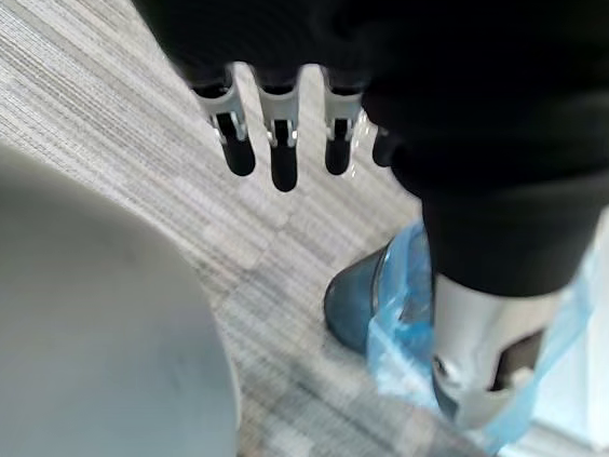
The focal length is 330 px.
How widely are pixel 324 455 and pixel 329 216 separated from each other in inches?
17.10

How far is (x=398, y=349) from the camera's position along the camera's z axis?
327 mm

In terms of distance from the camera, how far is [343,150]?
0.572 ft

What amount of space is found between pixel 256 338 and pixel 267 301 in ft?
0.214

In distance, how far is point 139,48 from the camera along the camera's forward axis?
2.089 ft

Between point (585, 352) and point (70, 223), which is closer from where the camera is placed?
point (70, 223)

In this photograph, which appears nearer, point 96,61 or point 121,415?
point 121,415

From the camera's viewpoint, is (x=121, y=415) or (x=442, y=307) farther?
(x=121, y=415)

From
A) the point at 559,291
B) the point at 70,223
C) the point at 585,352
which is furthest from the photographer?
the point at 585,352

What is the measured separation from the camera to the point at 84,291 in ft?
0.431

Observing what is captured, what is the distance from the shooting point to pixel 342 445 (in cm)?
56.4

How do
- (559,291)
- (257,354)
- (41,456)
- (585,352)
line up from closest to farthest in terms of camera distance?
1. (559,291)
2. (41,456)
3. (585,352)
4. (257,354)

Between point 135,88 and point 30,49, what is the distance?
17.0 cm

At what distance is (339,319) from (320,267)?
11.2 cm

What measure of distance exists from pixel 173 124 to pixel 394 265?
1.568 feet

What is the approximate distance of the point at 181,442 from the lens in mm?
152

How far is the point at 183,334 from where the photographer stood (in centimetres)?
16.6

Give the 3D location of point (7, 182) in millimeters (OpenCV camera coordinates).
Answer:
(-114, -18, 130)

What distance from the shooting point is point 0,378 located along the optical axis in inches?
4.01

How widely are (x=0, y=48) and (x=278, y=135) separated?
27.11 inches

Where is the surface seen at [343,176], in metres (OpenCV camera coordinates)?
(0.085, -0.111, 0.696)

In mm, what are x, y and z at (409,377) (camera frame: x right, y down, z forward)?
(104, 147, 312)

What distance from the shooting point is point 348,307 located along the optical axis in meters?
0.529
